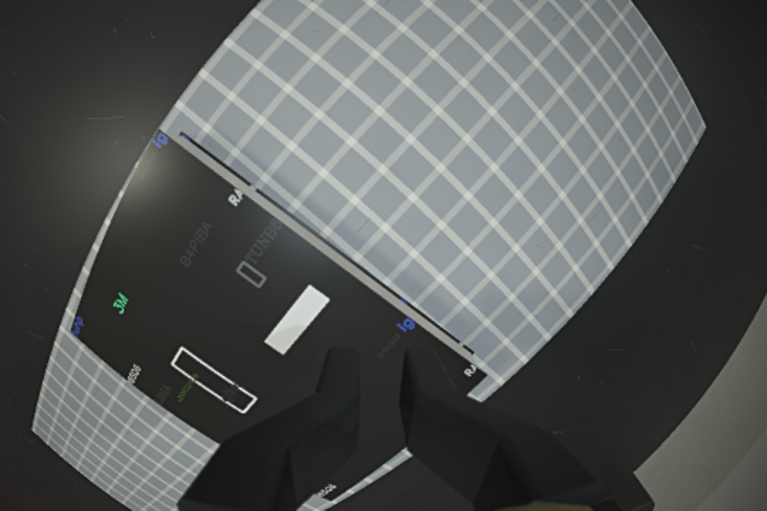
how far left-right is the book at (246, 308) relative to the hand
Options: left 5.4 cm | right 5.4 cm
left 5.4 cm
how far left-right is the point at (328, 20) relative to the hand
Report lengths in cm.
Left 1.9 cm.
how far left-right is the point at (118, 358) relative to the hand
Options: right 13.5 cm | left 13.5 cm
left 13.5 cm
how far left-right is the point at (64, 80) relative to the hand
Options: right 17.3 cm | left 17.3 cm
left 17.3 cm
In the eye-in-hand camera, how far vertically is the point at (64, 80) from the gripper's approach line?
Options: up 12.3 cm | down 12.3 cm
up 12.3 cm
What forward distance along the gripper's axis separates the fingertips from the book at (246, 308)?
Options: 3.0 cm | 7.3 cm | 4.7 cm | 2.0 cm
4.7 cm
